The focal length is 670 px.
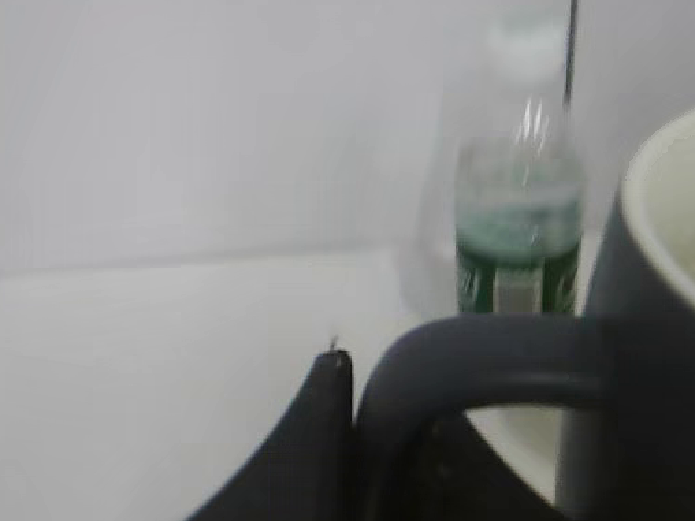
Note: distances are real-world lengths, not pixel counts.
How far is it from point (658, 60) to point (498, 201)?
0.171m

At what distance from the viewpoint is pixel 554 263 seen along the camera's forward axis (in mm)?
297

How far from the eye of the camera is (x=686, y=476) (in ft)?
0.245

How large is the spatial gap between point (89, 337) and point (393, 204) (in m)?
0.199

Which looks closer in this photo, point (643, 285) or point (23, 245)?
point (643, 285)

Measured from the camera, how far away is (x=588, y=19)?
37.0 centimetres

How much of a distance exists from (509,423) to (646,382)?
0.245 metres

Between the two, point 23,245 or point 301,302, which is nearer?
point 301,302

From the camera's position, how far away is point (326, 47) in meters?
0.378

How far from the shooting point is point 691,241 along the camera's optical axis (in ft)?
0.362

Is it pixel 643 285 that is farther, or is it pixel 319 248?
pixel 319 248

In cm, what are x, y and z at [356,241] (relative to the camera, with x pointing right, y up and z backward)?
(0.6, 1.3, -44.7)

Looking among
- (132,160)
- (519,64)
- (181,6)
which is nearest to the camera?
(519,64)

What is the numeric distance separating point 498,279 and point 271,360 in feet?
0.430

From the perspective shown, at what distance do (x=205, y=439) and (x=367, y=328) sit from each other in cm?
10.5

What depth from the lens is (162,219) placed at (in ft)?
1.440

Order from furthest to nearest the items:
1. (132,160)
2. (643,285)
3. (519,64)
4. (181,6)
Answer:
(132,160), (181,6), (519,64), (643,285)

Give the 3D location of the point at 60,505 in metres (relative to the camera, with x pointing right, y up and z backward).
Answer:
(-0.122, -0.104, -0.298)

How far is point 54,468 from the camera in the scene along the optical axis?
0.316 metres

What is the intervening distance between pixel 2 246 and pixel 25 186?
0.165 ft

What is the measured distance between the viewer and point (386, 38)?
37.5cm

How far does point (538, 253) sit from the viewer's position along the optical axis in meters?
0.293

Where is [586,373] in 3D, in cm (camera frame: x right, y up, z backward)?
(2.8, -1.3, -8.1)
